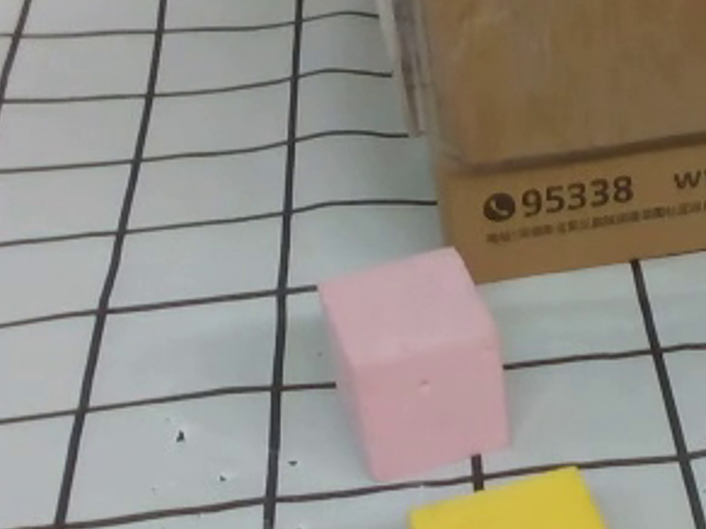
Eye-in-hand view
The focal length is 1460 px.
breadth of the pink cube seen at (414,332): 4 centimeters
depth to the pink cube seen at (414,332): 33 centimeters
